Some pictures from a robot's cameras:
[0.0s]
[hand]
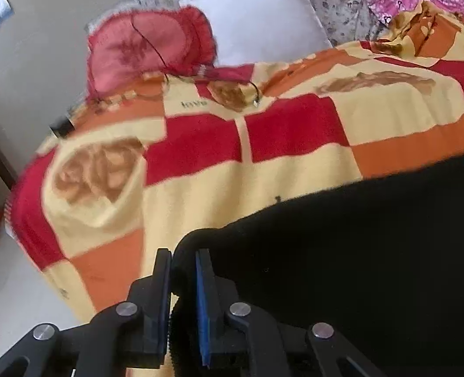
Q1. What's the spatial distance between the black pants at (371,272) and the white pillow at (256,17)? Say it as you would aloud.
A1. seven hundred twenty-five millimetres

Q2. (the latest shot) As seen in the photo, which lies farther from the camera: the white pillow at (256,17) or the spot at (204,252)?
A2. the white pillow at (256,17)

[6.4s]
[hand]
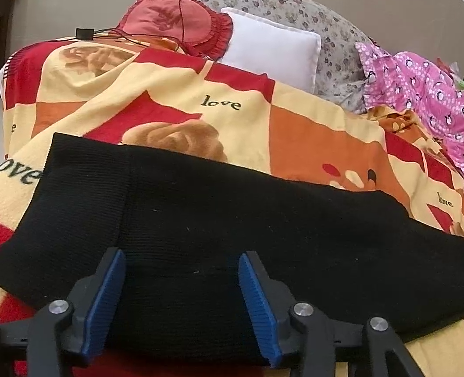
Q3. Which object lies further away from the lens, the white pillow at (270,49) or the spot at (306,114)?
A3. the white pillow at (270,49)

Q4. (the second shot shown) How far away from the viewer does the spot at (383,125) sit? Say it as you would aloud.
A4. eight hundred nine millimetres

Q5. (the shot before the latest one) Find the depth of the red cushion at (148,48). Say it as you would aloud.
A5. six hundred seventy millimetres

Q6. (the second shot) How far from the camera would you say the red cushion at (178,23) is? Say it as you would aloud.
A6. eight hundred millimetres

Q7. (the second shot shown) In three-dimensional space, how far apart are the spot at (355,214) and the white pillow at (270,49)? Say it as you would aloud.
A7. eight hundred eighteen millimetres

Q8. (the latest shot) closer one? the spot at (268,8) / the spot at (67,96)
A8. the spot at (67,96)

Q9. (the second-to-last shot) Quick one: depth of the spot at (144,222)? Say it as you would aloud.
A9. two hundred sixty-four millimetres

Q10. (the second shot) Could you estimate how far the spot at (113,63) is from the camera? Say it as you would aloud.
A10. four hundred seventy millimetres

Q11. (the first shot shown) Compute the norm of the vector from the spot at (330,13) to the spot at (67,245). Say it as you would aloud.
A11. one thousand twenty-five millimetres

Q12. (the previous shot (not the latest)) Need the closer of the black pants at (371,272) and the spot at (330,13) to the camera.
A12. the black pants at (371,272)

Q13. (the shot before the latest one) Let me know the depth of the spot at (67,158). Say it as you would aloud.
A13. four hundred thirty-nine millimetres

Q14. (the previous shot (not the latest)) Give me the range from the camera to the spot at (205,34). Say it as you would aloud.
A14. six hundred seventy-two millimetres

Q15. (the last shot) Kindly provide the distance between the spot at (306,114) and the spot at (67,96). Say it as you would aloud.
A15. four hundred twenty-five millimetres

